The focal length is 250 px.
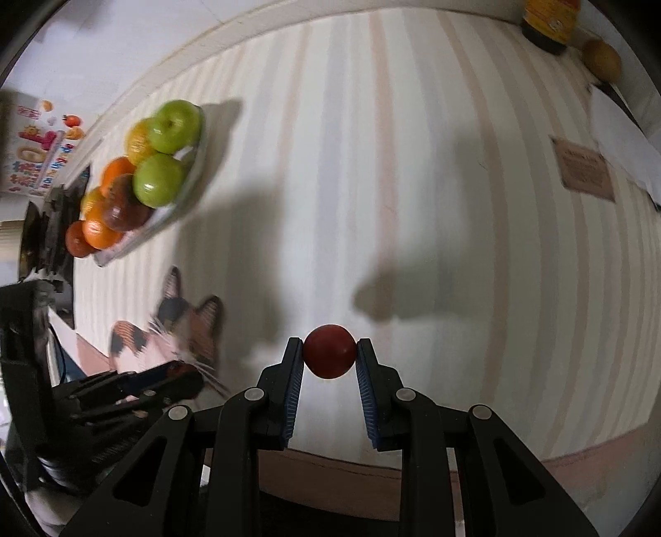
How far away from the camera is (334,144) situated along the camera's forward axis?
0.18 meters

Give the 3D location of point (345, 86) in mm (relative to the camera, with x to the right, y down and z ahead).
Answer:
(15, -175, 181)

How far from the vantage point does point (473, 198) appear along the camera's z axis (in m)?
0.15

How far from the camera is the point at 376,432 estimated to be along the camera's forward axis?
0.06m

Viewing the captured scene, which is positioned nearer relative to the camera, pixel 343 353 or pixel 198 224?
pixel 343 353

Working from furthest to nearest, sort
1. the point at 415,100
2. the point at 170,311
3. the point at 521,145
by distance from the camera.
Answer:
the point at 170,311 > the point at 415,100 > the point at 521,145

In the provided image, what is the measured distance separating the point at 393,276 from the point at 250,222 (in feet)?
0.40

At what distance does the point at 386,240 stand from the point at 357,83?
0.15 metres

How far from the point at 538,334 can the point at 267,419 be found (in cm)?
18.1

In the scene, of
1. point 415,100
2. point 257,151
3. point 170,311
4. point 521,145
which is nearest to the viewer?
point 521,145

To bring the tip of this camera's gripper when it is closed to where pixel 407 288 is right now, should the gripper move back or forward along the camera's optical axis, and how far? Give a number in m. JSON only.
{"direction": "forward", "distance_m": 0.035}

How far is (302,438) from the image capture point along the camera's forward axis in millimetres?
183

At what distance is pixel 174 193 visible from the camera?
0.19 meters

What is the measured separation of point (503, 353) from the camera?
0.14m

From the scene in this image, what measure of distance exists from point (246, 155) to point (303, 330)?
0.16 m

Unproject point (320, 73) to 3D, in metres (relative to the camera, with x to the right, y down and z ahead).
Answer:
(-0.007, -0.201, 0.188)

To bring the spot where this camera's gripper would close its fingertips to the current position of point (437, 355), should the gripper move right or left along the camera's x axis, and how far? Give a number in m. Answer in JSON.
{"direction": "right", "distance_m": 0.072}

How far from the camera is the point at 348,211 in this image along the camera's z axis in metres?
0.18

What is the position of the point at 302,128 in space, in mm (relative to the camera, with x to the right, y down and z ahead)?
(-22, -131, 191)

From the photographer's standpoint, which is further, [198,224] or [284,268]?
[198,224]

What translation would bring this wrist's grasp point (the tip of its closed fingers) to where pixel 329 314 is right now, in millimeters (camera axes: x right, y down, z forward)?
(0, -13, 50)

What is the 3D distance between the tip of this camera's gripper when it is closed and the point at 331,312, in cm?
5.2

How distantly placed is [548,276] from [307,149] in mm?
210

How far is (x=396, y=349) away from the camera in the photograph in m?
0.17

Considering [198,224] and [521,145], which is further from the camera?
[198,224]

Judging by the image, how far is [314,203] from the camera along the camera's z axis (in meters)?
0.18

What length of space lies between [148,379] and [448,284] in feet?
0.74
